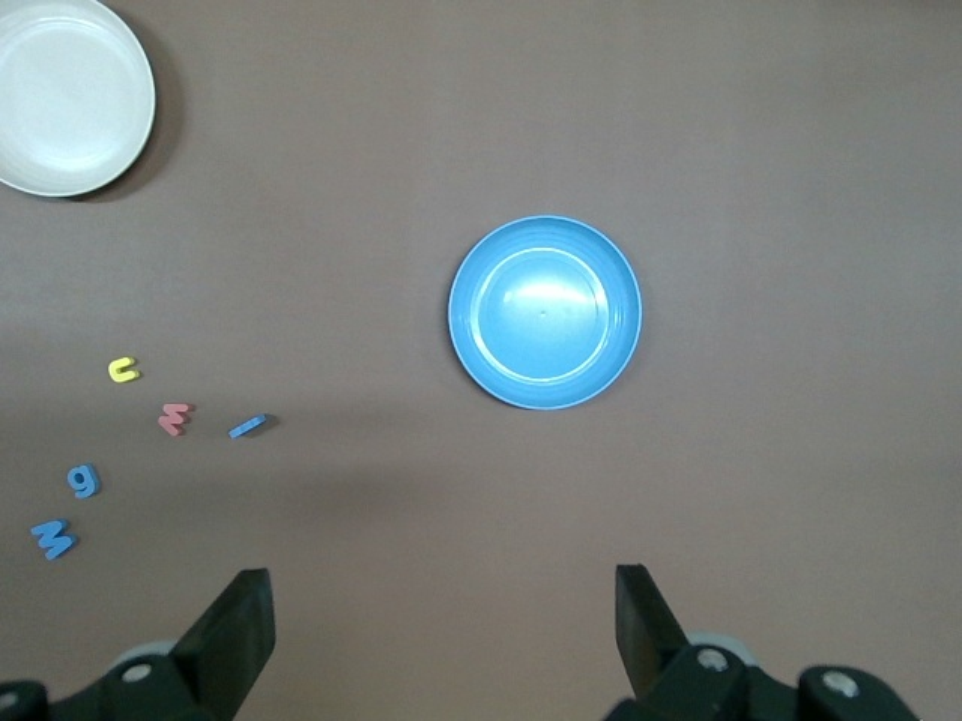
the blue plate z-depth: 61 centimetres
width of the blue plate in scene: 20 centimetres
